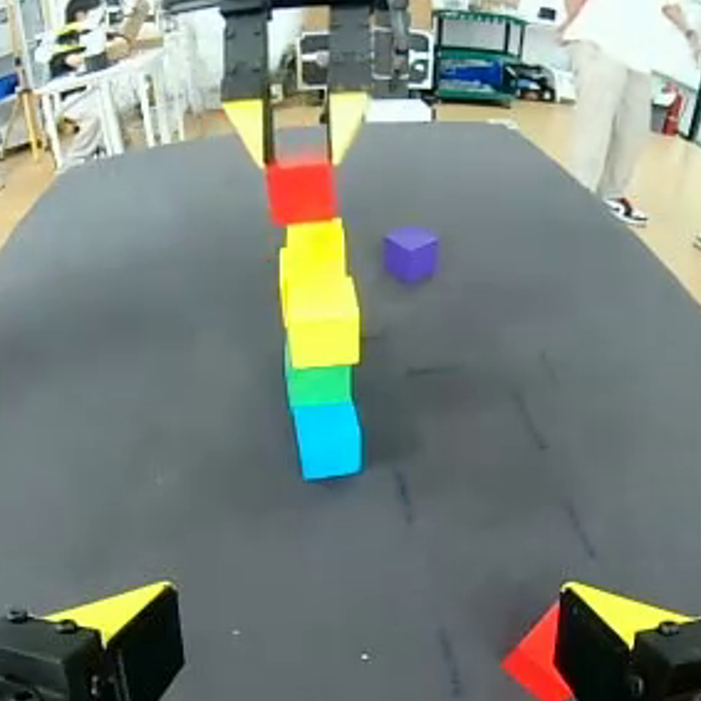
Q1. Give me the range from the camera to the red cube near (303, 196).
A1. From where the picture was taken, the red cube near (303, 196) is about 23.4 centimeters away.

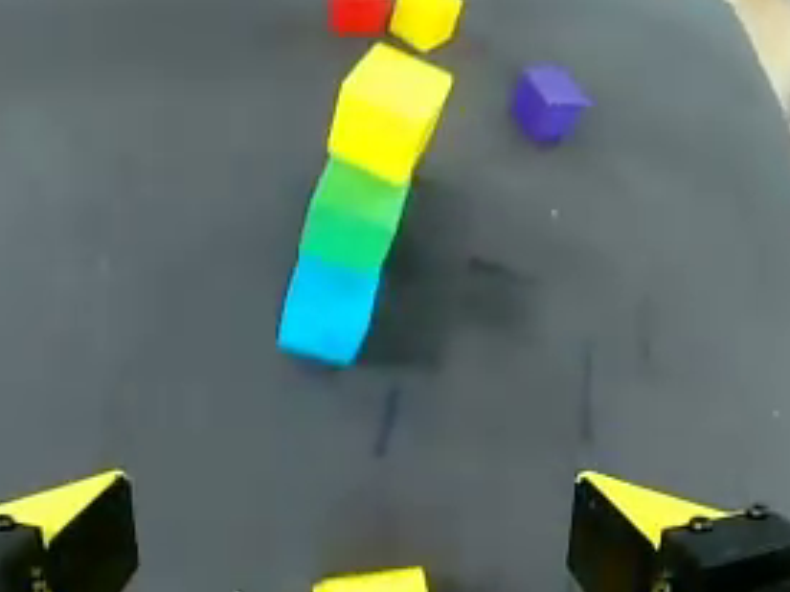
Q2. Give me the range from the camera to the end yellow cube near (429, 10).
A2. From where the picture was taken, the end yellow cube near (429, 10) is about 34.5 centimeters away.

